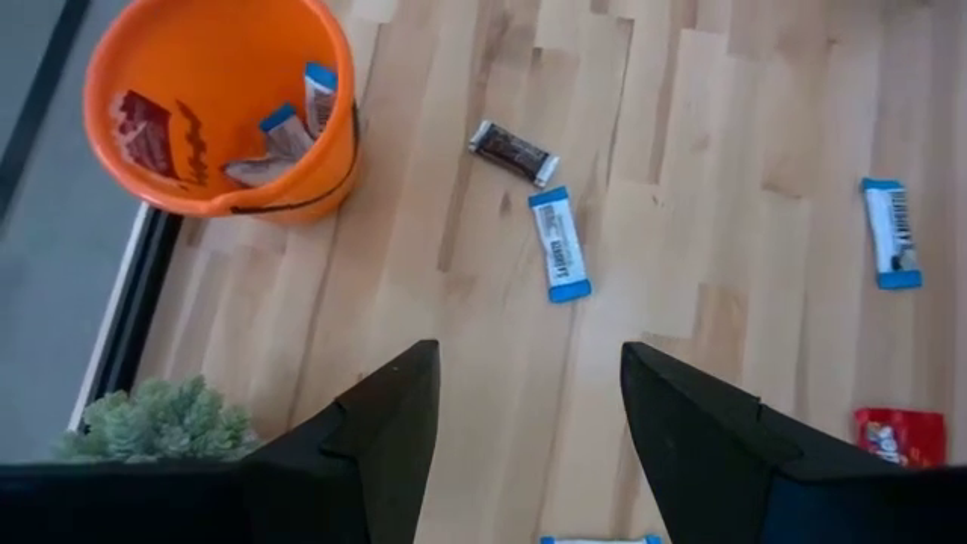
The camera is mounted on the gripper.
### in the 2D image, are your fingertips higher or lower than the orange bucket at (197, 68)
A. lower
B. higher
A

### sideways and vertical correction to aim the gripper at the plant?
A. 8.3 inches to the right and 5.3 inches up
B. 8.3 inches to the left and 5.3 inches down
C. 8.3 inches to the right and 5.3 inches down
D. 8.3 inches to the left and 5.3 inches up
B

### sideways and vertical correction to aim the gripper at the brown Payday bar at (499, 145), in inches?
0.1 inches to the left and 0.7 inches up

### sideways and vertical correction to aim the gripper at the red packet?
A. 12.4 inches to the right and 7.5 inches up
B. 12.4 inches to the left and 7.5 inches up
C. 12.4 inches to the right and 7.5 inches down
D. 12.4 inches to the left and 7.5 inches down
C

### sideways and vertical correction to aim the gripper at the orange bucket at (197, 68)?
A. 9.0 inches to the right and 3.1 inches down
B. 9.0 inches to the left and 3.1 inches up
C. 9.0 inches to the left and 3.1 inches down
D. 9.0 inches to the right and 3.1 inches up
B

